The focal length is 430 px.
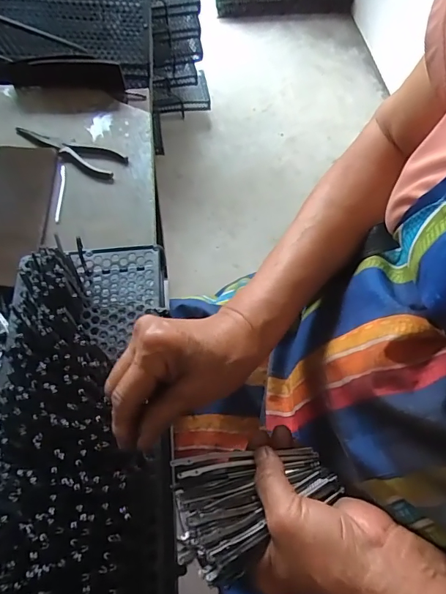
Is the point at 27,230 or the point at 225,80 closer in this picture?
the point at 27,230

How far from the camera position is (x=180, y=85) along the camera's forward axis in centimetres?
139.6

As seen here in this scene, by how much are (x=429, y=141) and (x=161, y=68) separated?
127.1cm

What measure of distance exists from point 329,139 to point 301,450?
4.426ft

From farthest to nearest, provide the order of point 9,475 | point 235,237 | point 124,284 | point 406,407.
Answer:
point 235,237 → point 124,284 → point 9,475 → point 406,407

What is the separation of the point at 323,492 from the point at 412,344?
12.2 cm

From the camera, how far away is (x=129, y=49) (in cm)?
77.3

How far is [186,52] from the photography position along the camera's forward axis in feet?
4.320

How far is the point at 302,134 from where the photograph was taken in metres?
1.480

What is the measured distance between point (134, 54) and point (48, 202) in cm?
36.6

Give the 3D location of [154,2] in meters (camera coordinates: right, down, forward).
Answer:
(-0.182, -0.789, 1.145)

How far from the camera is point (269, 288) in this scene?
0.324 m

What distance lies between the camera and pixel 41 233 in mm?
564

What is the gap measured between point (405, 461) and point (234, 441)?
24.1 cm

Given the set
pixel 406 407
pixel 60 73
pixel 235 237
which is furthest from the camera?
pixel 235 237

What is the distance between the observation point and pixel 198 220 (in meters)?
1.257

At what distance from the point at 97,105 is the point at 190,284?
544mm

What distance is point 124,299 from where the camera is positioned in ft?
1.403

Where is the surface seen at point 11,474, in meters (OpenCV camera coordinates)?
(-0.148, 0.124, 0.302)

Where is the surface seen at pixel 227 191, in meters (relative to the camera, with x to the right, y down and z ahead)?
(0.013, -0.321, 1.301)

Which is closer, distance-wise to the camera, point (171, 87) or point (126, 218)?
point (126, 218)

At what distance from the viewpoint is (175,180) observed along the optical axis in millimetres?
1321

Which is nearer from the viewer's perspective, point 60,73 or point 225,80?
point 60,73
